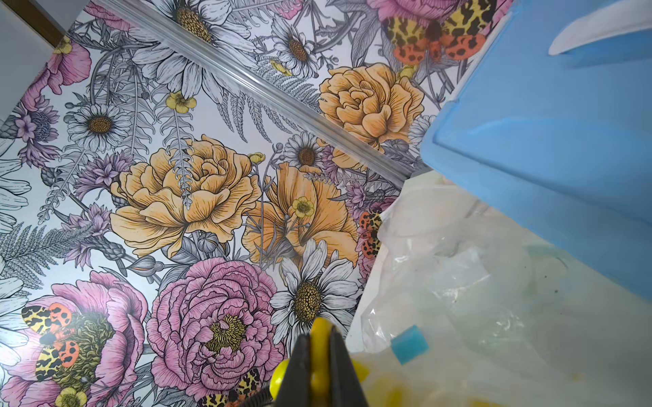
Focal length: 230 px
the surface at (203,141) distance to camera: 61 centimetres
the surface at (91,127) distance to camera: 53 centimetres
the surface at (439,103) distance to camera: 48 centimetres
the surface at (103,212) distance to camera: 53 centimetres
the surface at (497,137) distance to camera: 20 centimetres
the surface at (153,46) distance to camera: 57 centimetres
